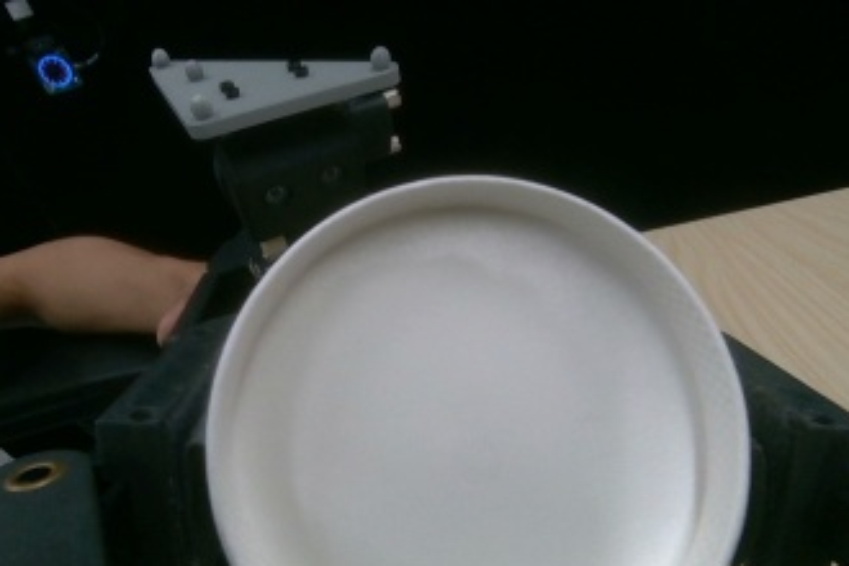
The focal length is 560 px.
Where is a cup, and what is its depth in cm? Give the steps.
Position in the image: (482, 412)
Endpoints: (212, 396), (742, 396)
Apparent size = 742 − 212 = 530 px
Real size ≈ 6.4 cm
Depth = focal length × real size / apparent size = 560 × 6.4 / 530 = 6.8 cm
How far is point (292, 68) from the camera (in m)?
0.170
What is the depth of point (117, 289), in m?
0.360
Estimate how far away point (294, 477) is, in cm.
6.7
